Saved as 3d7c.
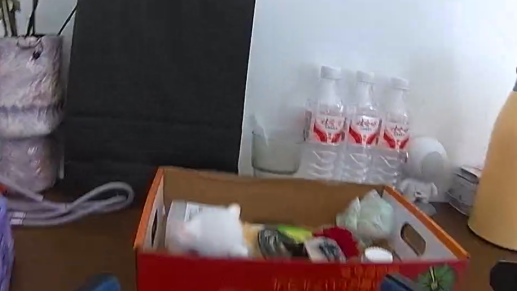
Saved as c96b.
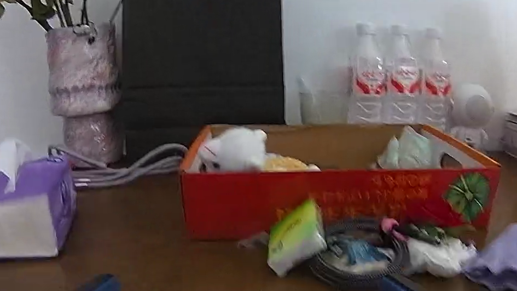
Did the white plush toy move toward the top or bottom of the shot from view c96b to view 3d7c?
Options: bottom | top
bottom

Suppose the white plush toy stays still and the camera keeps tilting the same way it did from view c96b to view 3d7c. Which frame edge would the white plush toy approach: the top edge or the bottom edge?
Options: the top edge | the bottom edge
the bottom edge

